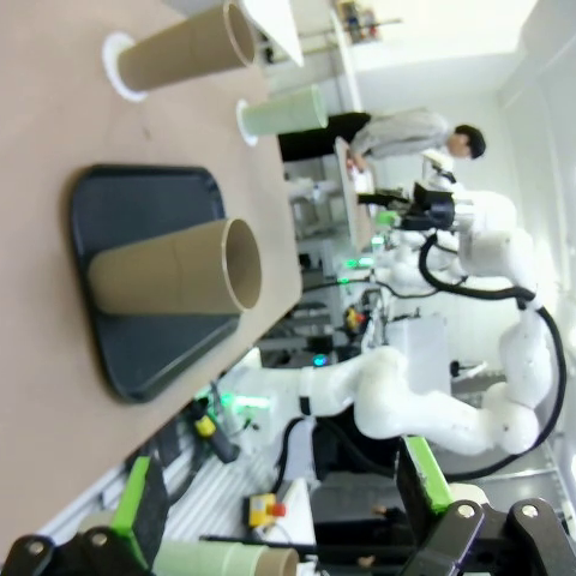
[request] Would the part of the black tray @ <121, 204> survive a crop that discards the right half of the image?
[reply] yes
[request] Suppose the lens faces south horizontally: is the black tray @ <121, 204> more to the west or east of the image centre?
[reply] east
